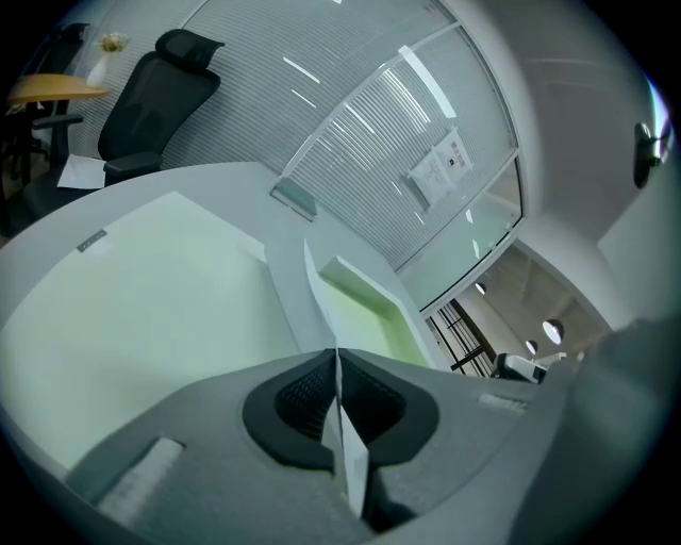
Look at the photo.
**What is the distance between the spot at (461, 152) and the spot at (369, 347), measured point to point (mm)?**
1311

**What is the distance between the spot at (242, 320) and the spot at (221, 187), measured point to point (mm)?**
322

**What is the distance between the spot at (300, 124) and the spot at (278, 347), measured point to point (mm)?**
938

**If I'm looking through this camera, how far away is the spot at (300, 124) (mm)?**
615

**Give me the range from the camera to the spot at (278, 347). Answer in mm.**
162

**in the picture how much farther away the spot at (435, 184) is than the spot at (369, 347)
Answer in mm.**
636

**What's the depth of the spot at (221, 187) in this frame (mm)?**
292

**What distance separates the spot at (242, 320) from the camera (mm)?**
154

